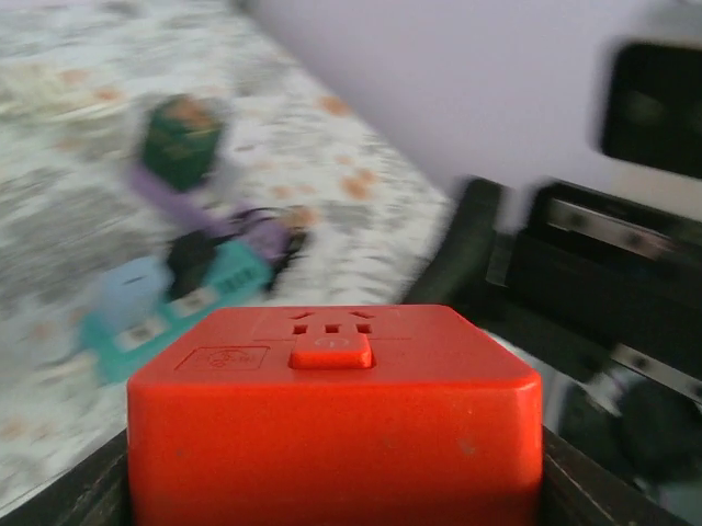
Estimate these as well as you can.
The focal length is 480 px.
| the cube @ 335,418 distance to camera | 2.5 inches. |
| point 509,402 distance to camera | 2.6 inches. |
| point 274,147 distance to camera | 23.1 inches. |
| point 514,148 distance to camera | 27.3 inches. |
